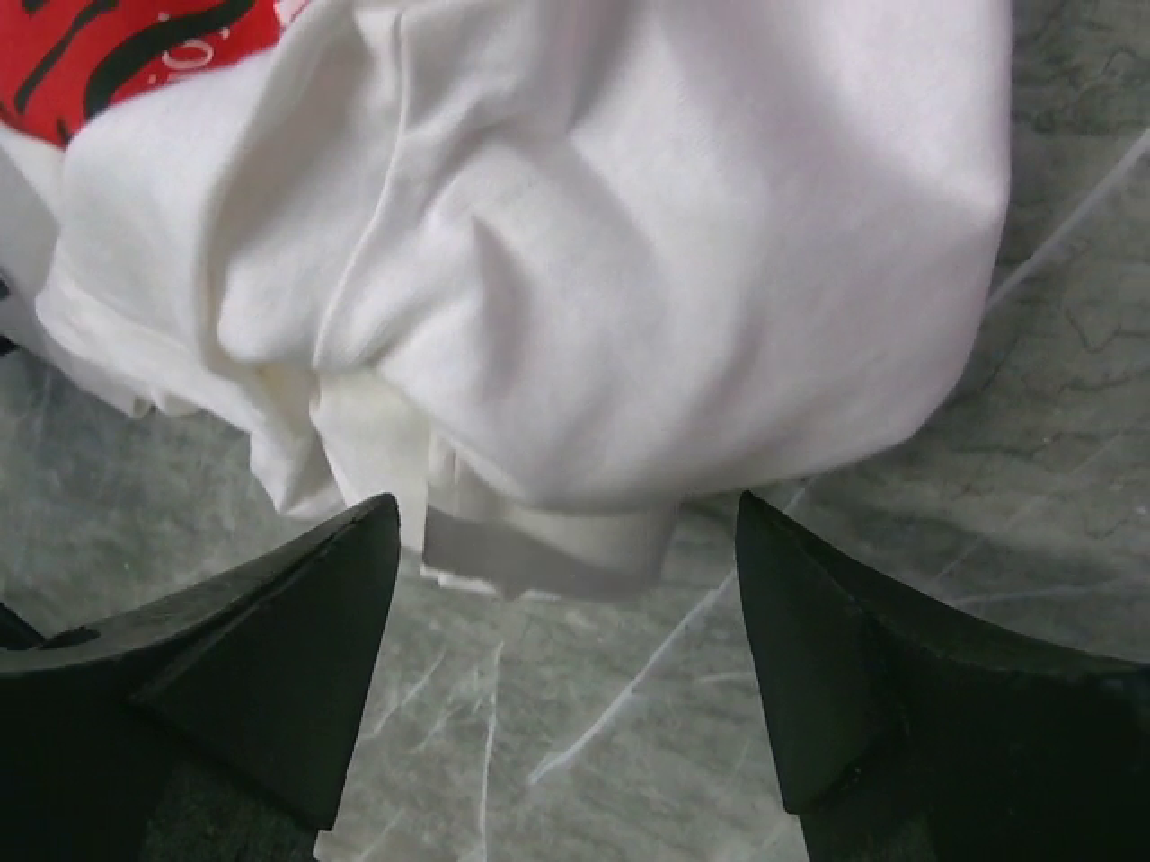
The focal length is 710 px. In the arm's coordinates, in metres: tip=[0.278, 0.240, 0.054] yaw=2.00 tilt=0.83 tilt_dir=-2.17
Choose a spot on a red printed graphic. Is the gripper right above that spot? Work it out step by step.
Red printed graphic: pixel (78, 58)
Where the gripper would land: (564, 515)
Gap right in the picture ~ -0.081 m
Gap up in the picture ~ 0.091 m
Picture right, in the arm's axes = (cos(yaw), sin(yaw)) = (cos(2.00), sin(2.00)) = (-0.416, 0.909)
Picture up, in the arm's axes = (-sin(yaw), cos(yaw)) = (-0.909, -0.416)
Move = gap right * picture right + gap up * picture up = -0.081 * (-0.416, 0.909) + 0.091 * (-0.909, -0.416) = (-0.049, -0.111) m
Target = tip + move = (0.278, 0.240) + (-0.049, -0.111) = (0.229, 0.129) m
Length of the move = sqrt((-0.049)**2 + (-0.111)**2) = 0.121 m
Lined up (within 0.02 m)? 0.121 >= 0.02, so no
